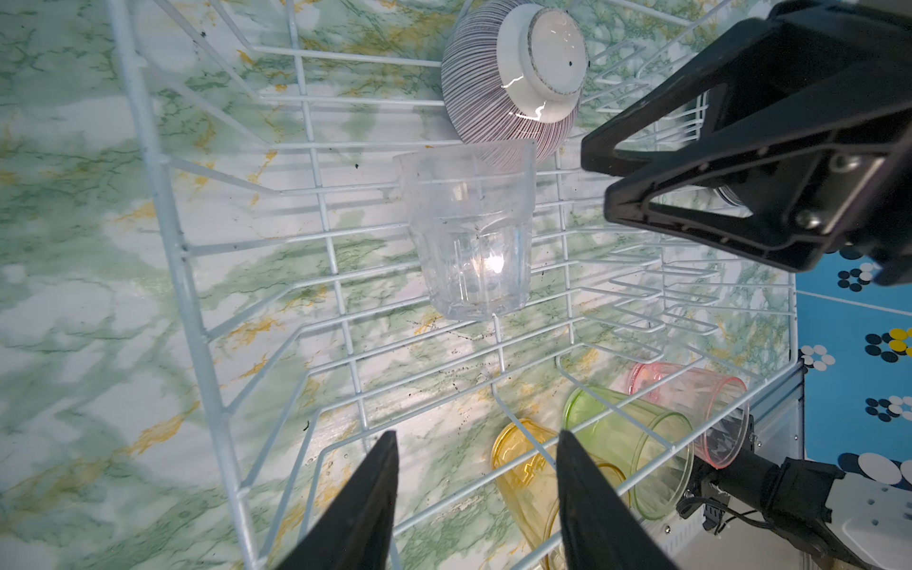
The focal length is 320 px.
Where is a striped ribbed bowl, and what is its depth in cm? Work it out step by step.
Position in the image: (514, 64)
Edges: (443, 56), (579, 93)
Size in pixels = √((579 − 443)² + (93 − 56)²) = 141 px
True size ≈ 9.3 cm
Depth = focal length × true size ÷ size in pixels = 320 × 9.3 ÷ 141 = 21.1 cm
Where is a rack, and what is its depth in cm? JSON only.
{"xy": [647, 293], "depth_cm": 38.8}
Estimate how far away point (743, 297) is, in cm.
49.8
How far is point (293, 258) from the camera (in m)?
0.211
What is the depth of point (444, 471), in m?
0.272
